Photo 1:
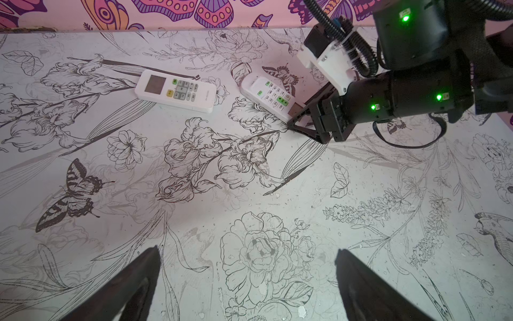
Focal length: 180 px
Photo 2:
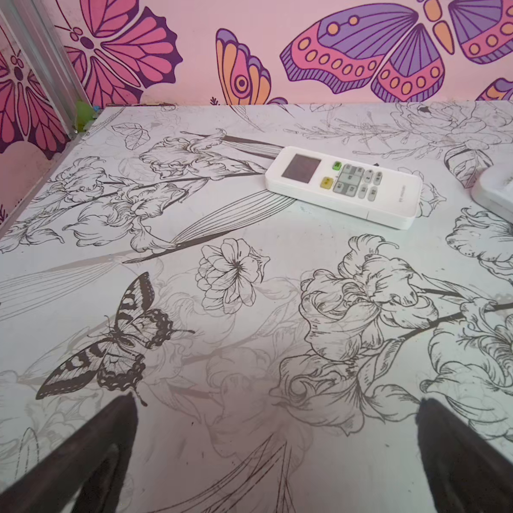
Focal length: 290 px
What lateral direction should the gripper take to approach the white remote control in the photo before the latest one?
left
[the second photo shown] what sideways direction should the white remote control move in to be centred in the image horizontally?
left
